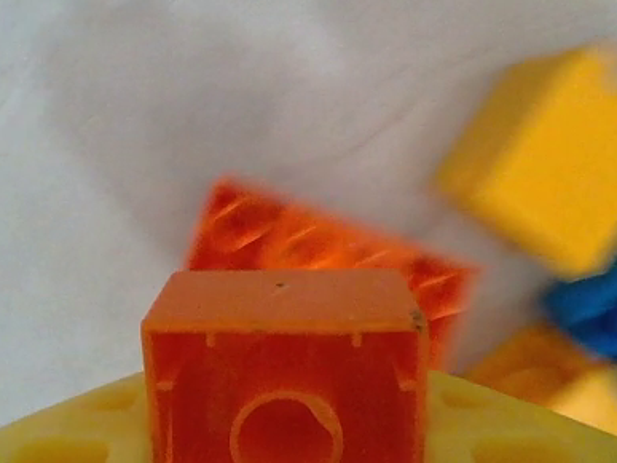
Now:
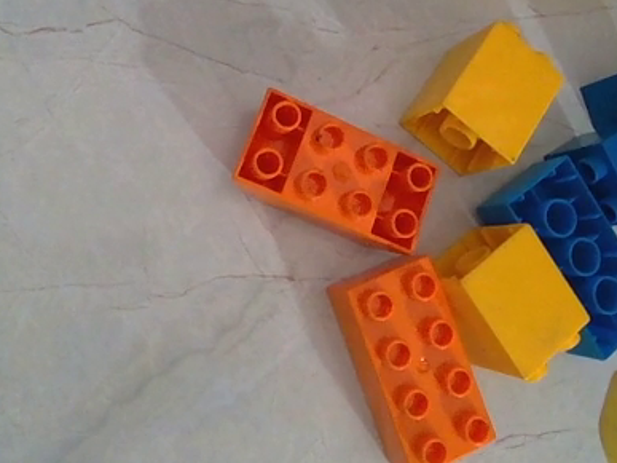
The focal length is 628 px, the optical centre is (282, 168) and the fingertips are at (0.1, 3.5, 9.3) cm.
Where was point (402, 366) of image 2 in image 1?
out of view
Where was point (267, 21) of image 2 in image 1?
[227, 50]
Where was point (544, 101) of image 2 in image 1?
out of view
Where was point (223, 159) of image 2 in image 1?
[164, 261]
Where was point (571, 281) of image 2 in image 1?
out of view
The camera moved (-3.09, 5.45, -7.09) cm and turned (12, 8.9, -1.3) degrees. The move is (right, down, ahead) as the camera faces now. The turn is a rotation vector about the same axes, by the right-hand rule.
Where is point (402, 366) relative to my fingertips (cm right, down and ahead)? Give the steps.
Same point in image 1: out of view, so can't triangulate
Estimated depth ≈ 19.2 cm
Right of the camera = (x - centre x) × depth / focal length = (402 - 282) × 19.2 / 628 = 3.7 cm
Down from the camera = (y - centre y) × depth / focal length = (366 - 168) × 19.2 / 628 = 6.1 cm
Offset = (right, down, depth) - fingertips = (3.7, 6.1, 19.2) - (0.1, 3.5, 9.3) = (3.6, 2.6, 9.9) cm
If I closed now, would that point be between the fingertips? no
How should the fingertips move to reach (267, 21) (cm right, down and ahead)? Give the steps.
Same point in image 1: (227, 50)
Lens distortion: small
Without the rotation = (227, 50) rotated by (-12, -8.9, 1.3) degrees = (129, 180)
Parallax in y = 180 - 21 = 159 px
Pixels from centre = 180 - 168 = 12 px
Depth = (focal length × move down - pixels from centre × move ahead) / parallax = (628 × 5.45 - 12 × (-7.09)) / 159 = (3422.6 - (-85.08)) / 159 = 3507.68 / 159 = 22.1 cm
Right of the camera = (x - centre x) × depth / focal length = (267 - 282) × 22.1 / 628 = -0.5 cm
Down from the camera = (y - centre y) × depth / focal length = (21 - 168) × 22.1 / 628 = -5.2 cm
Offset = (right, down, depth) - fingertips = (-0.5, -5.2, 22.1) - (0.1, 3.5, 9.3) = (-0.6, -8.7, 12.8) cm
If I closed now, would that point be between the fingertips? no
